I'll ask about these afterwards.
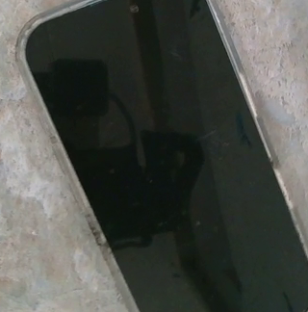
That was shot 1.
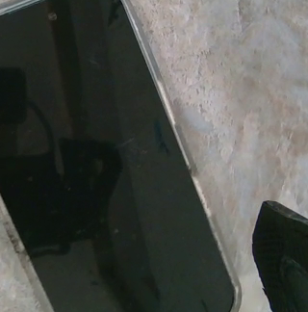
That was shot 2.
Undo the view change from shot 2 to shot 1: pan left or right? right
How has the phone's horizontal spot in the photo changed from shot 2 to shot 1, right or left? right
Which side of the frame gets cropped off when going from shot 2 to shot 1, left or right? right
